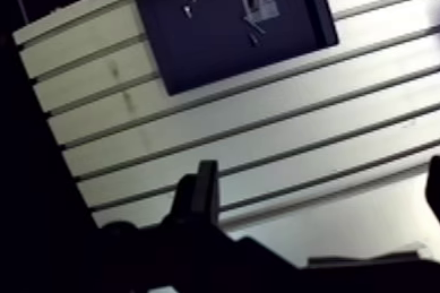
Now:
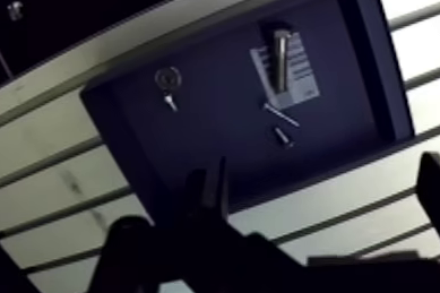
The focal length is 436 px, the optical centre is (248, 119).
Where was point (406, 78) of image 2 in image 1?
[335, 10]
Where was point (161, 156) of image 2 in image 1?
[177, 49]
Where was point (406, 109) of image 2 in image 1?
[332, 27]
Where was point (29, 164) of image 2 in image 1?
[87, 54]
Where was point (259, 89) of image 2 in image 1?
[241, 8]
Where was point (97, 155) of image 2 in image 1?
[135, 49]
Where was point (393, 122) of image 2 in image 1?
[324, 31]
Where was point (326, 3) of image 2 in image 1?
out of view
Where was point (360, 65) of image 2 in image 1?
out of view
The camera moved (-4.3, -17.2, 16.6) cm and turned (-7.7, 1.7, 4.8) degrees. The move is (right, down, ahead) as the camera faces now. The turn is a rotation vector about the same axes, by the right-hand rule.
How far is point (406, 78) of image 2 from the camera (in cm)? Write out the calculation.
In image 1: (335, 10)
Lens distortion: too large to triangulate
Depth ≈ 31.5 cm
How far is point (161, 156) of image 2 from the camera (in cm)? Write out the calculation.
In image 1: (177, 49)
Lens distortion: small
Without the rotation = (177, 49) rotated by (7.7, -1.7, -4.8) degrees = (153, -6)
Disparity in y = -6 - 156 = -162 px
Pixels from centre = -6 - 119 = -125 px
Depth = (focal length * move down - pixels from centre * move ahead) / disparity = (436 * (-17.2) - (-125) * 16.6) / (-162) = (-7499.2 - (-2075)) / (-162) = -5424.2 / (-162) = 33.5 cm
